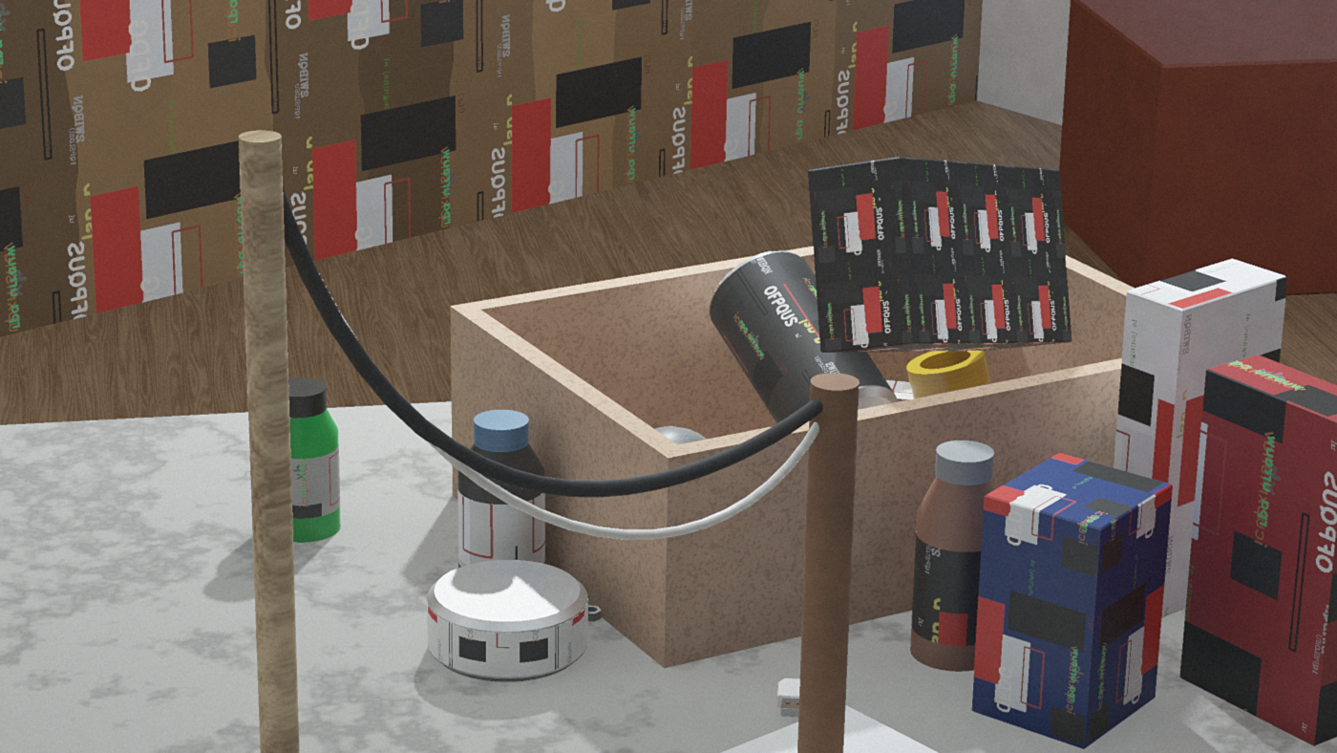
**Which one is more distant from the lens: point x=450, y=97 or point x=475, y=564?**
point x=450, y=97

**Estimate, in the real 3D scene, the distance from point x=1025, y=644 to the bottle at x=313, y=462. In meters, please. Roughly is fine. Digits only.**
0.4

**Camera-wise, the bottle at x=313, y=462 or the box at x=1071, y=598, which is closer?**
box

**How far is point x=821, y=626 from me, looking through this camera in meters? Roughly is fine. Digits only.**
1.4

